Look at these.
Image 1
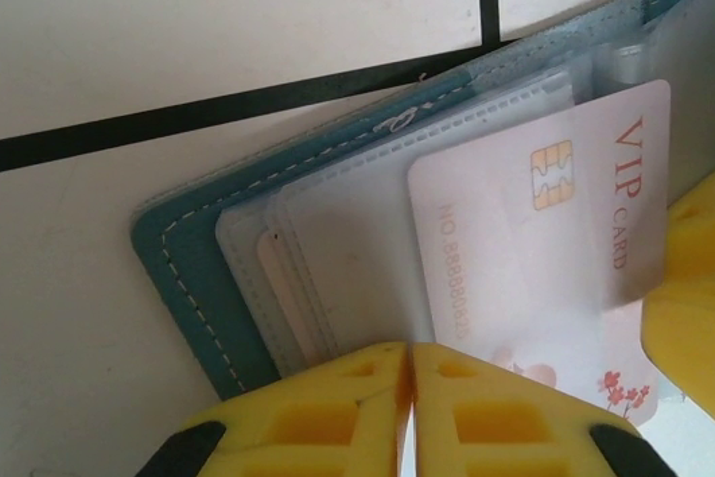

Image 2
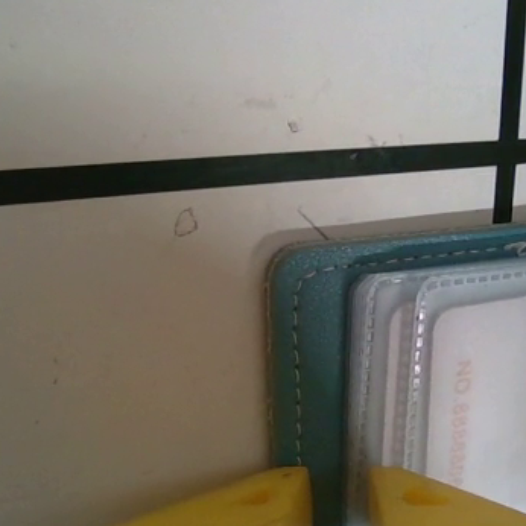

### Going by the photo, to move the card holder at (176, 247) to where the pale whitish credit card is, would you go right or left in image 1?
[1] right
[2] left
1

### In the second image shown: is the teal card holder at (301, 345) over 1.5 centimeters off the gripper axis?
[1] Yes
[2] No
1

